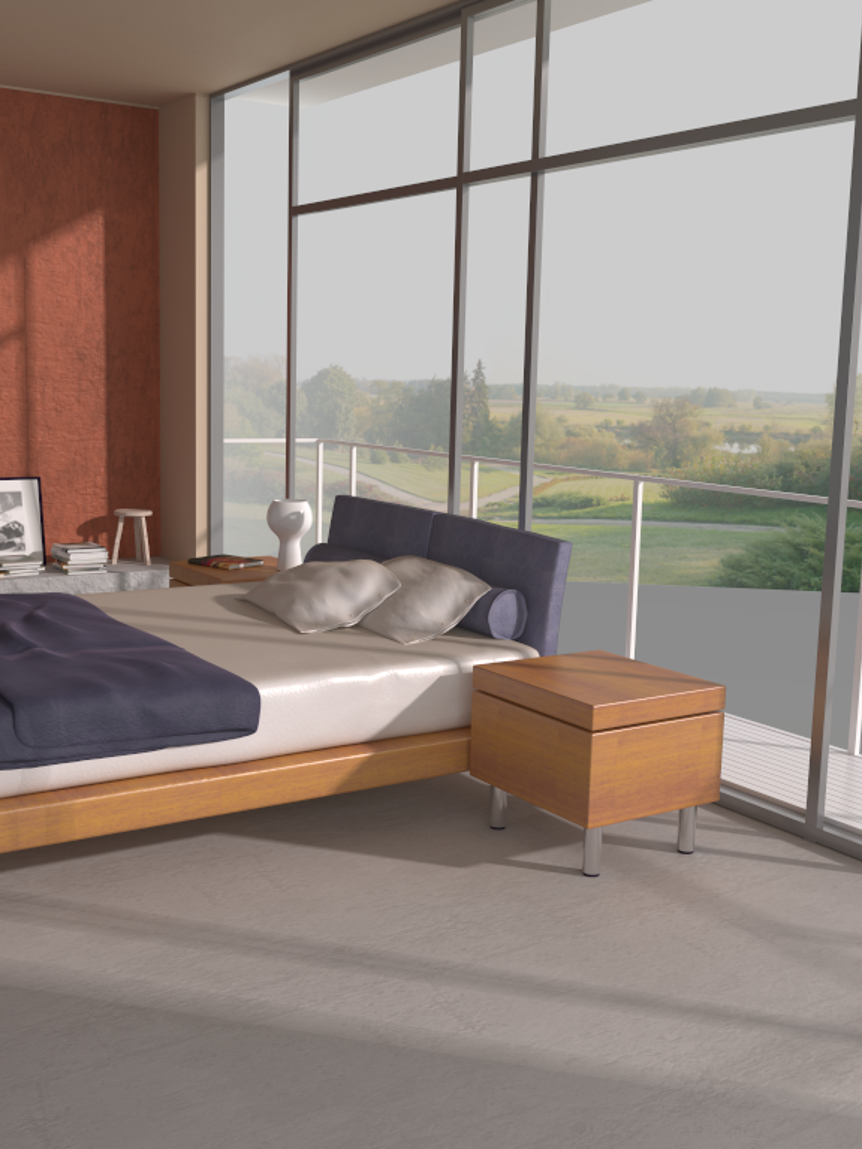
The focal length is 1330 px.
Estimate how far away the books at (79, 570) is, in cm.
819.4
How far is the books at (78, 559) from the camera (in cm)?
818.4
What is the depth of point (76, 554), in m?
8.160
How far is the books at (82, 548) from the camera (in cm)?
817.9
